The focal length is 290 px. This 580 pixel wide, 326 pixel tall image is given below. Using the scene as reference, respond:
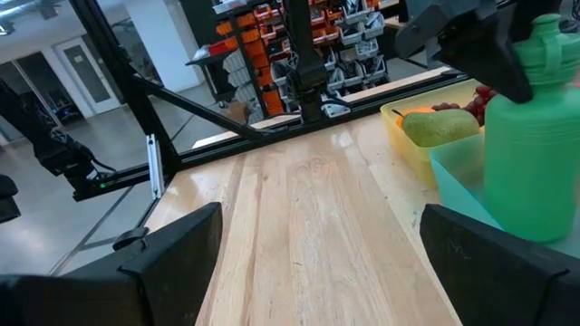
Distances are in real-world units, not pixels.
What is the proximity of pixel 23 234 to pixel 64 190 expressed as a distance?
2.641 feet

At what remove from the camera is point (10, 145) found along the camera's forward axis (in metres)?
4.98

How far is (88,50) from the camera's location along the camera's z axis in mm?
4491

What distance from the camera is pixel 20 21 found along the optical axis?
417.3 centimetres

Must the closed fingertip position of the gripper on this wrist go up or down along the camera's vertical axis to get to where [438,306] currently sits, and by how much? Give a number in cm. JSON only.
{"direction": "down", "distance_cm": 10.9}

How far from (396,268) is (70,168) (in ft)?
2.49

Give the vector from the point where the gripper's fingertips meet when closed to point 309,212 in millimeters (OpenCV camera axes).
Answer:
(16, 52, 321)

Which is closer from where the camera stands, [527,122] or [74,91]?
[527,122]

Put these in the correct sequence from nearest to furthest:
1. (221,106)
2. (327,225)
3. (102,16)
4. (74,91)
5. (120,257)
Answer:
1. (120,257)
2. (327,225)
3. (102,16)
4. (221,106)
5. (74,91)

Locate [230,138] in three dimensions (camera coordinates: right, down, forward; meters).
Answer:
(-0.156, -0.066, 0.754)

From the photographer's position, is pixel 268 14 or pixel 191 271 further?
pixel 268 14

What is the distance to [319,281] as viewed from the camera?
0.32 m

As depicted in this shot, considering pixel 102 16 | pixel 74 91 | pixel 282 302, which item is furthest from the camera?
pixel 74 91

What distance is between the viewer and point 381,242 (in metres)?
0.34

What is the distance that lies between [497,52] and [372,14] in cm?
198.1

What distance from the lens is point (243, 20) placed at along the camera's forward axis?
2.21 m

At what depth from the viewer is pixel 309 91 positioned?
651mm

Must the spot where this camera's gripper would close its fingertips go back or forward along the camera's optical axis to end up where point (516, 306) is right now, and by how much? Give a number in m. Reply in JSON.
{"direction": "back", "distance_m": 0.044}

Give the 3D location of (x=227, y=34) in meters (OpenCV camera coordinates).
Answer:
(-0.535, -1.069, 2.419)

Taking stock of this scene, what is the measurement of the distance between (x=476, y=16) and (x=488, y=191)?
16.6 cm

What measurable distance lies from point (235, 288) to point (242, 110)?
8.544ft

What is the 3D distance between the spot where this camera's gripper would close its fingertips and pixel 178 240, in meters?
0.05

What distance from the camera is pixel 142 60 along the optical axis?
16.157ft

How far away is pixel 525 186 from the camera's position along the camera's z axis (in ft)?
0.82

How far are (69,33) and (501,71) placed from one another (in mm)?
5734

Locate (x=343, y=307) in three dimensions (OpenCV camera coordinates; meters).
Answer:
(0.050, 0.140, 0.286)

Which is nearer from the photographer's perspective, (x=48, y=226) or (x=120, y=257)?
(x=120, y=257)
